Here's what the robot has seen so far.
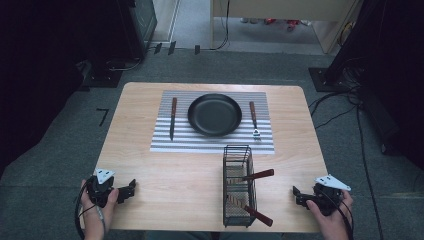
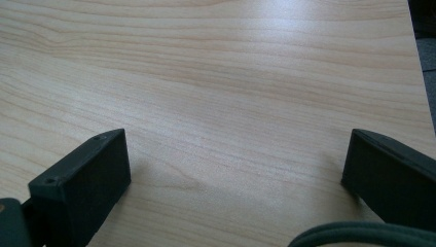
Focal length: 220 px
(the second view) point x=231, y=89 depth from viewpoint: 14.9 cm
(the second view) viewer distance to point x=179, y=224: 11.9 cm
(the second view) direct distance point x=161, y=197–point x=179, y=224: 1.8 cm
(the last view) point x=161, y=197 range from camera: 12.5 cm
